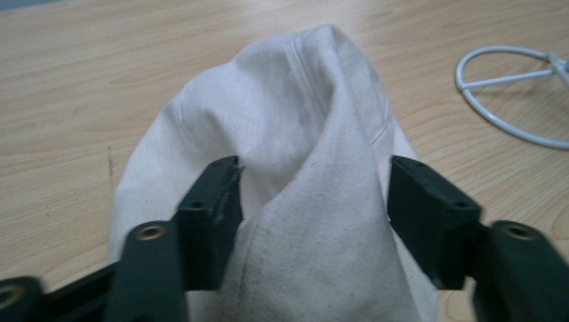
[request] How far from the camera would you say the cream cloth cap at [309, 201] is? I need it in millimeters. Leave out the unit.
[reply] 89
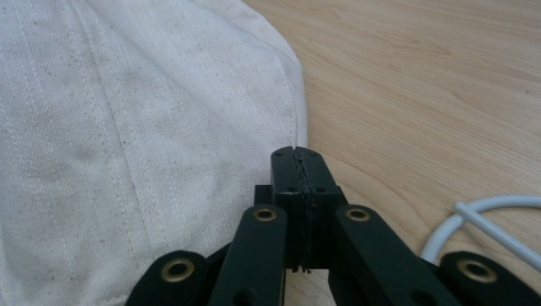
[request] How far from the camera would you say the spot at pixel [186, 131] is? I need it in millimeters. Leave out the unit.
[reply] 153
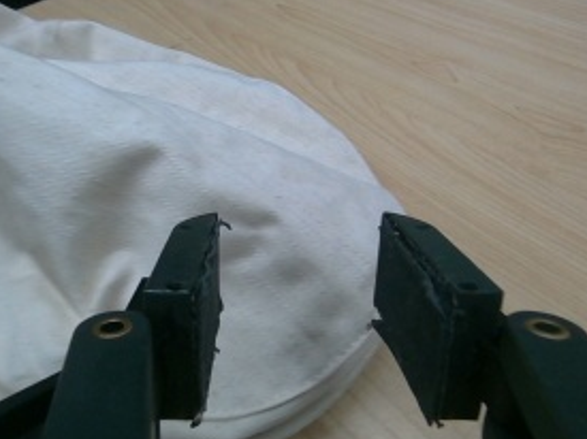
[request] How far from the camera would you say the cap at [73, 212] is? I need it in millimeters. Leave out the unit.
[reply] 154
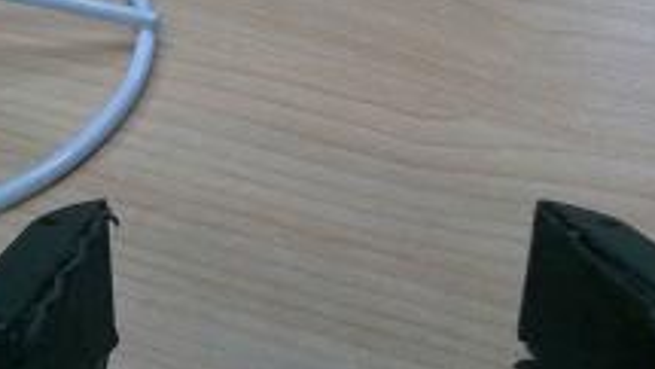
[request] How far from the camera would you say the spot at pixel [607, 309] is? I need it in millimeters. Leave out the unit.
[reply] 81
